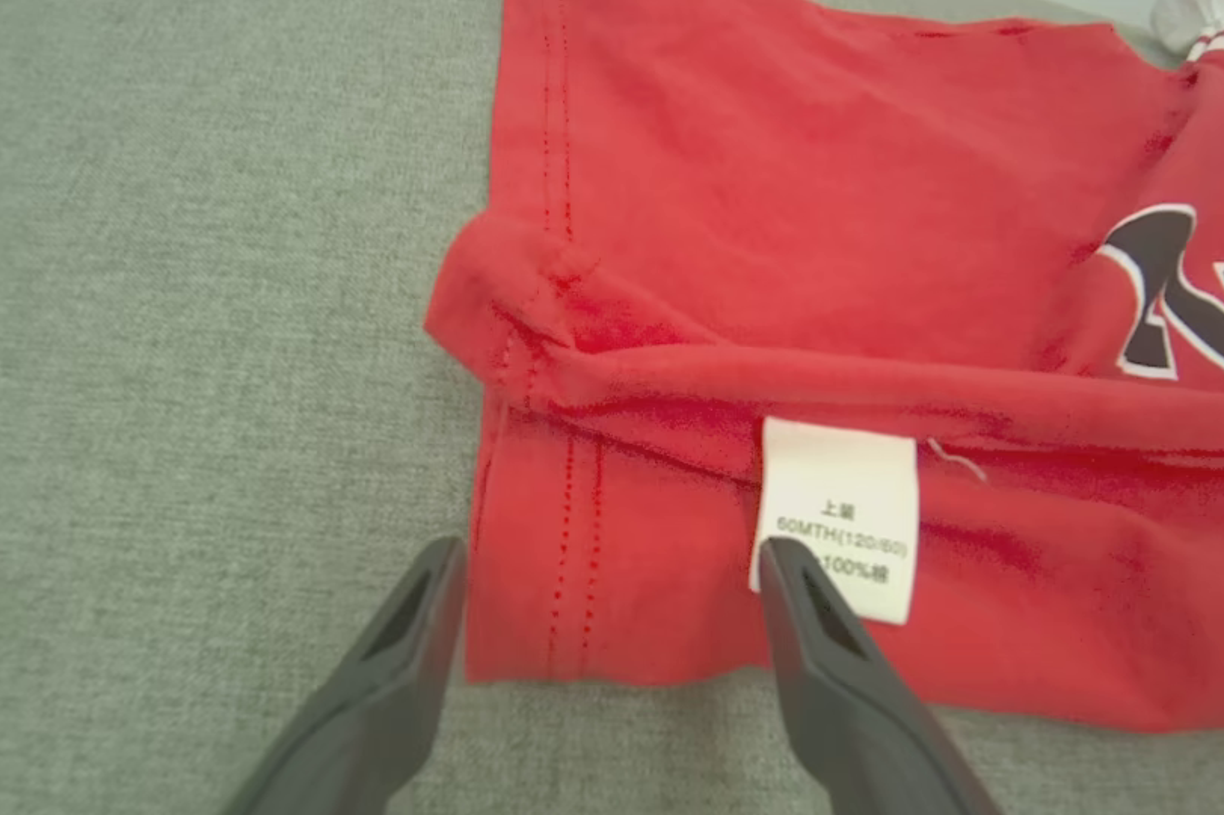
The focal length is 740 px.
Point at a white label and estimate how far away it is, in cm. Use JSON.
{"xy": [838, 483], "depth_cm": 11.6}
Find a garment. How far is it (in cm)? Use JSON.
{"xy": [1187, 282], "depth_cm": 17.2}
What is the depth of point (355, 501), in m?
0.124
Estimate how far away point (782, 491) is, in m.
0.114
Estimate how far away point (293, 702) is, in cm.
10.9
